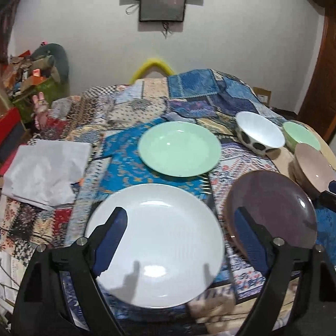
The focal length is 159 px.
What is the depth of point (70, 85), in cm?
122.0
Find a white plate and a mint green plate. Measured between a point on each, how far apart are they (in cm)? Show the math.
White plate: at (154, 245), depth: about 20.5 cm
Mint green plate: at (178, 148), depth: about 36.0 cm
Gap in the image plane: about 15.7 cm
Depth gap = 36.0 - 20.5 = 15.5 cm
Straight-line distance = sqrt(gap in the image plane^2 + depth gap^2) = sqrt(15.7^2 + 15.5^2) = 22.1 cm
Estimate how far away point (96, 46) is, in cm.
101.8
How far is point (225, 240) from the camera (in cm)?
21.6
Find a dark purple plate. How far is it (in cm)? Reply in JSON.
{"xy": [273, 204], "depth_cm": 25.1}
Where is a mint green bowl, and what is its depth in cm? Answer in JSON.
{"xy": [300, 134], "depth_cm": 42.2}
